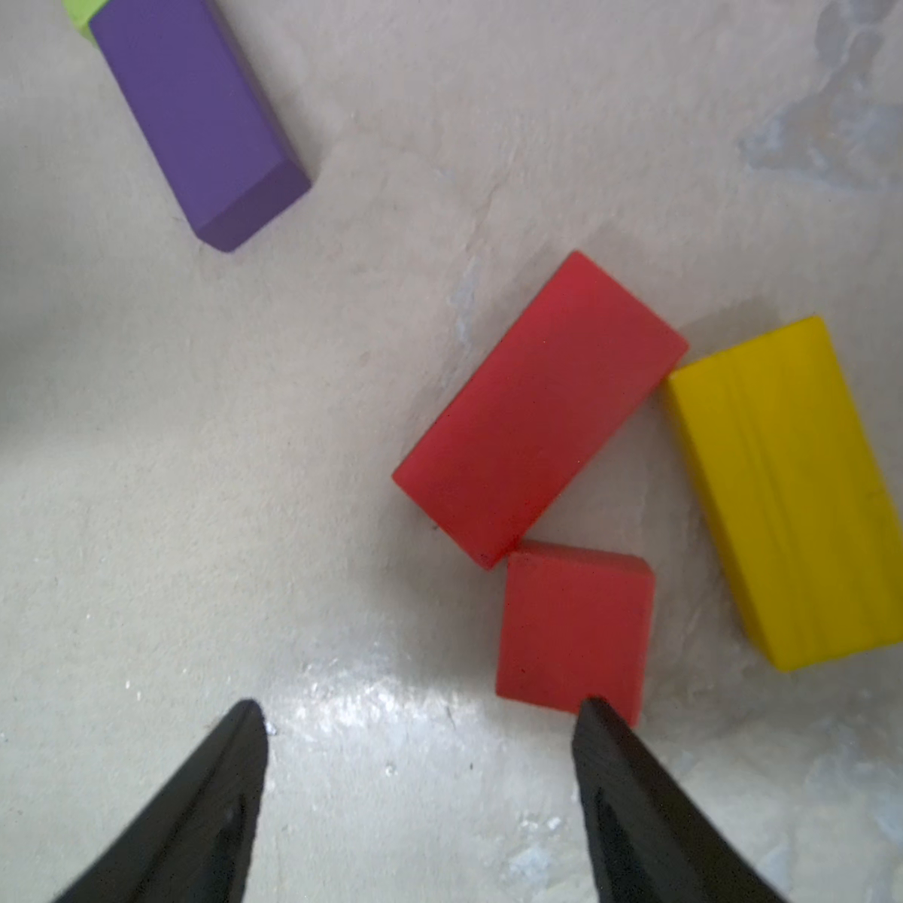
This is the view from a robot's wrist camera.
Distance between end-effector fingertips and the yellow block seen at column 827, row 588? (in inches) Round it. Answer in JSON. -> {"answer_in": 3}
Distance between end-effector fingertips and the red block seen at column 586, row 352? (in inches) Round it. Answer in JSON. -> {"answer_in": 3}
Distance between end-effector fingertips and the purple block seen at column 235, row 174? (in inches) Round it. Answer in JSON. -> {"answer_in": 5}
